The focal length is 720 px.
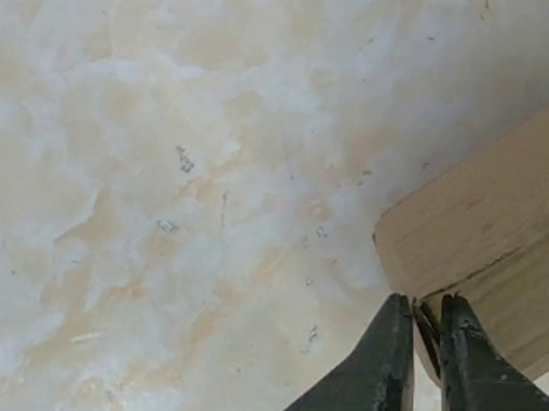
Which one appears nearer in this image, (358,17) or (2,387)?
(358,17)

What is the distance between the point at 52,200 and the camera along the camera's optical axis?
0.945ft

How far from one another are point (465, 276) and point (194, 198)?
15.9 centimetres

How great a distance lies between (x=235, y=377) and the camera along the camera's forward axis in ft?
0.91

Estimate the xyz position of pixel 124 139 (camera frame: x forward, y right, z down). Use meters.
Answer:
(0.283, -0.053, -0.024)

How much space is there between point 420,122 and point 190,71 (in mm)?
87

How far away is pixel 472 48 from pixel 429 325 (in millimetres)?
152

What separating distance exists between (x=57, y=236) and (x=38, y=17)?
3.20 inches

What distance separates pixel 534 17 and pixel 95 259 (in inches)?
7.40

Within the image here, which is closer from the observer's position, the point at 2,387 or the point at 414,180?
the point at 414,180

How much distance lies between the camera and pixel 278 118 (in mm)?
273

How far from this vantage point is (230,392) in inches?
10.92

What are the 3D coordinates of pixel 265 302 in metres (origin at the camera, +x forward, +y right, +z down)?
(0.275, -0.002, 0.037)

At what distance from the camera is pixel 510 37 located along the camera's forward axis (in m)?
0.26

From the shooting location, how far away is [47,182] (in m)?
0.29

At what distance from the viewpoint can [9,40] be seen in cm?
29.0

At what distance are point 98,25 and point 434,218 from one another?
0.17 meters

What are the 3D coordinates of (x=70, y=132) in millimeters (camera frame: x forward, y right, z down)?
(286, -73, -27)

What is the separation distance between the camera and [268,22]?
0.895 feet

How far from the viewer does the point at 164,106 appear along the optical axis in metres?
0.28

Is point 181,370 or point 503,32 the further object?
point 181,370
